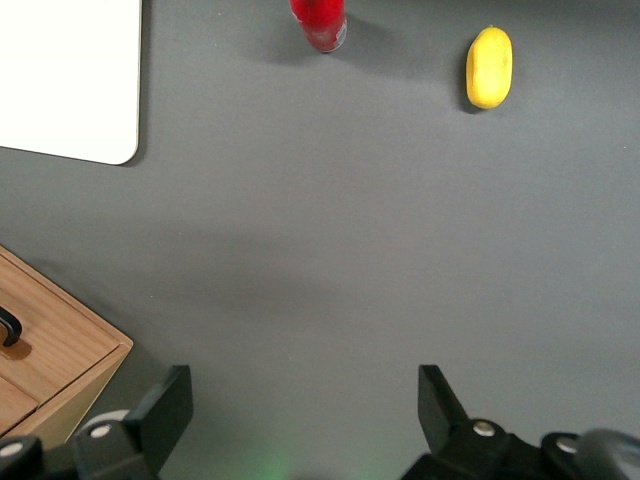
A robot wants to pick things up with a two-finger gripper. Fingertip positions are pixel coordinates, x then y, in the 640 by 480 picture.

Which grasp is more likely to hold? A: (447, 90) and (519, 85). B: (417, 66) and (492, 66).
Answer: A

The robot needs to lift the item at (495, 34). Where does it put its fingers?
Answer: [[451, 61], [516, 81]]

